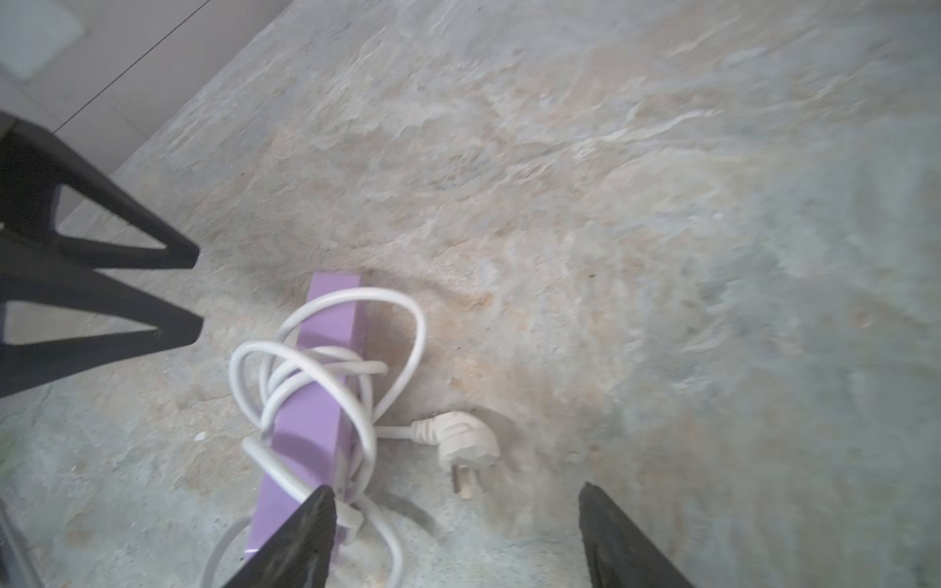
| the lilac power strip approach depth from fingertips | 0.062 meters |
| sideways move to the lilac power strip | 0.076 meters left |
